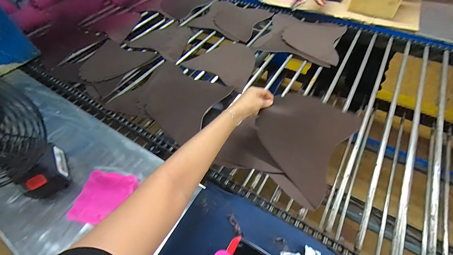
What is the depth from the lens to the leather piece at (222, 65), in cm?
76.1
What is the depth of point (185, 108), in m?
0.653
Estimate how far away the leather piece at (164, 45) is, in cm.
86.8
